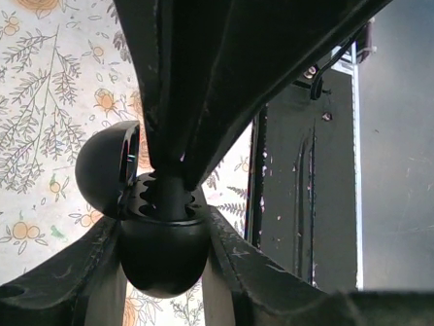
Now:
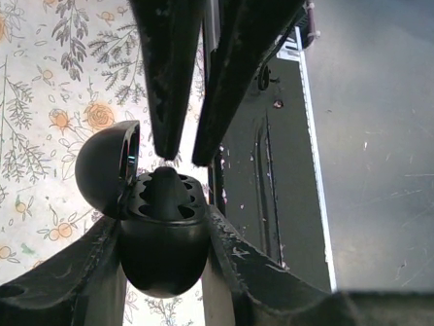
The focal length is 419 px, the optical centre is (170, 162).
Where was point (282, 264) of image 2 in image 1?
[311, 280]
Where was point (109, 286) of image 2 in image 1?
on the gripper
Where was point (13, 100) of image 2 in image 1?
[59, 73]
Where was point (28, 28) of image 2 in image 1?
[84, 0]
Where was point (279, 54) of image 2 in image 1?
[334, 65]
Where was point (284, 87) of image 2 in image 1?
[335, 99]
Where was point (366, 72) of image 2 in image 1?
[417, 96]
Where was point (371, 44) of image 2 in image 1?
[425, 68]
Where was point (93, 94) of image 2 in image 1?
hidden
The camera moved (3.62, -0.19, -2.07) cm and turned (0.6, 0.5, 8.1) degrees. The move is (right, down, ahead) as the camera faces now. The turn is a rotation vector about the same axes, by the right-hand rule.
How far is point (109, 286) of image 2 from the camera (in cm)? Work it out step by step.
In image 1: it moves with the camera, so can't triangulate
Depth by eye ≈ 9.2 cm
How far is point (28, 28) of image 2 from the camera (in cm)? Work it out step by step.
In image 1: (84, 0)
Lens distortion: small
Corrected for the turn = (84, 0) rotated by (-0.6, -0.5, -8.1) degrees = (59, 19)
Parallax in x = 59 − 28 = 31 px
Pixels from centre = 59 − 170 = -111 px
Depth = (focal length × move right − pixels from centre × move ahead) / parallax = (419 × 3.62 − (-111) × (-2.07)) / 31 = (1516.78 − 229.77) / 31 = 1287.01 / 31 = 41.5 cm
